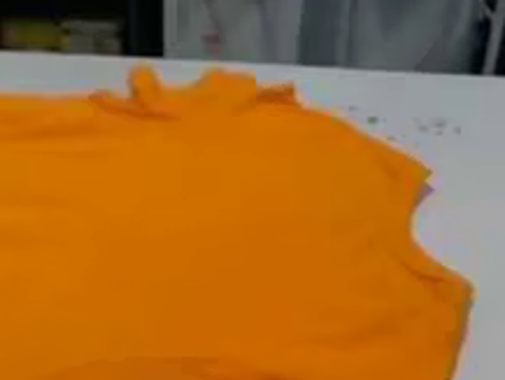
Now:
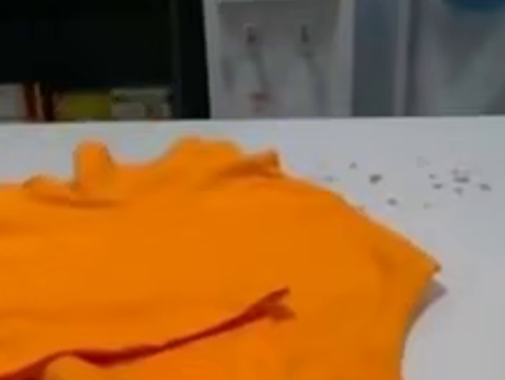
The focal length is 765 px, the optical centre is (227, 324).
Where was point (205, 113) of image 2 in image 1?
[160, 51]
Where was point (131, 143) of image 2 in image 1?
[169, 69]
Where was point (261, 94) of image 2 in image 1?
[214, 37]
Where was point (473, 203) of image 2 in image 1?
[449, 148]
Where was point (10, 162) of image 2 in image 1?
[56, 82]
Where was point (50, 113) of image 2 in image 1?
out of view
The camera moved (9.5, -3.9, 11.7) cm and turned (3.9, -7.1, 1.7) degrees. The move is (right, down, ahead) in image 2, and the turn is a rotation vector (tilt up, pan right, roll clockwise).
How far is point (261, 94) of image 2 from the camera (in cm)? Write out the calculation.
Same point in image 1: (214, 37)
Lens distortion: small
Without the rotation = (214, 37) rotated by (-3.9, 7.1, -1.7) degrees = (301, 93)
Parallax in x = 301 - 261 = 40 px
Pixels from centre = 301 - 227 = 74 px
Depth = (focal length * move right - pixels from centre * move ahead) / parallax = (765 * 9.5 - 74 * 11.7) / 40 = (7267.5 - 865.8) / 40 = 6401.7 / 40 = 160.0 cm
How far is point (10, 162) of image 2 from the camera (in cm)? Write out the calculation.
Same point in image 1: (56, 82)
Lens distortion: small
Without the rotation = (56, 82) rotated by (-3.9, 7.1, -1.7) degrees = (150, 146)
Parallax in x = 150 - 10 = 140 px
Pixels from centre = 150 - 227 = -77 px
Depth = (focal length * move right - pixels from centre * move ahead) / parallax = (765 * 9.5 - (-77) * 11.7) / 140 = (7267.5 - (-900.9)) / 140 = 8168.4 / 140 = 58.3 cm
